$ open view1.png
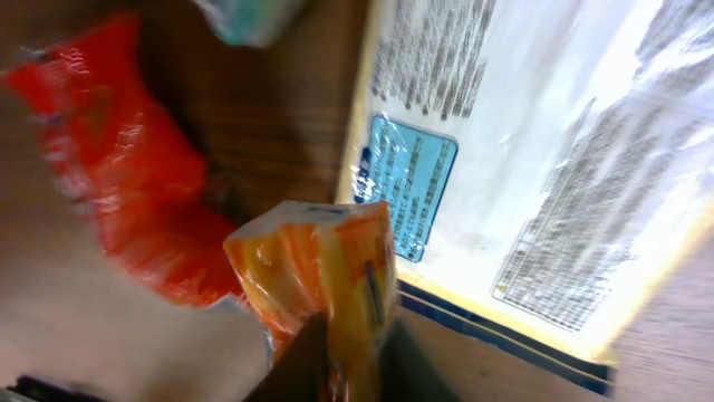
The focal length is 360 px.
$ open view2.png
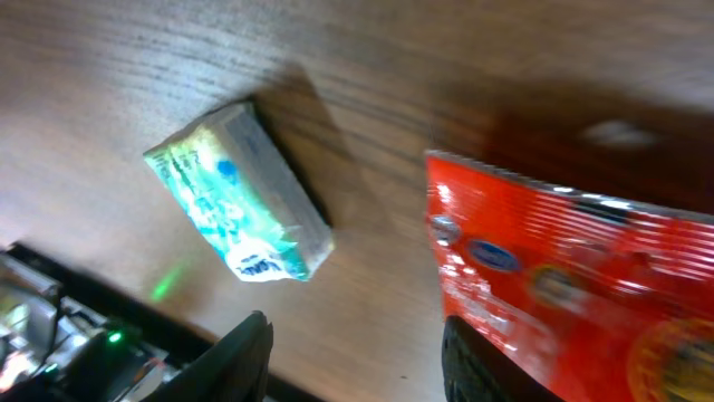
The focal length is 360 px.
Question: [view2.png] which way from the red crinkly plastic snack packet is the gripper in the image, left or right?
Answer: left

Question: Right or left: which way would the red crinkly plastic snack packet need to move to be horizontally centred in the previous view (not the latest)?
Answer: right

